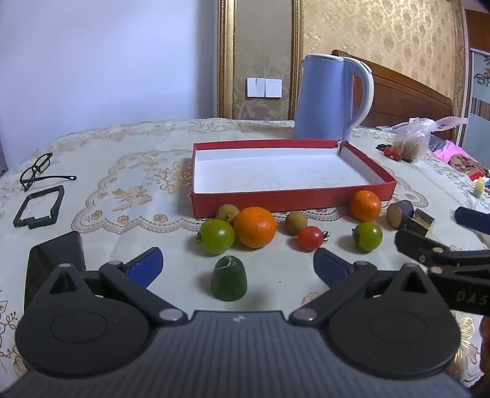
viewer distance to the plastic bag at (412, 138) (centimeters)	44
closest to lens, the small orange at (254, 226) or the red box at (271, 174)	small orange
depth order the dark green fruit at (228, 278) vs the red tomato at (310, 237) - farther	red tomato
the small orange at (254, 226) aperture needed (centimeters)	4
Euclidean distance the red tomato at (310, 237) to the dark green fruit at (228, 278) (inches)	4
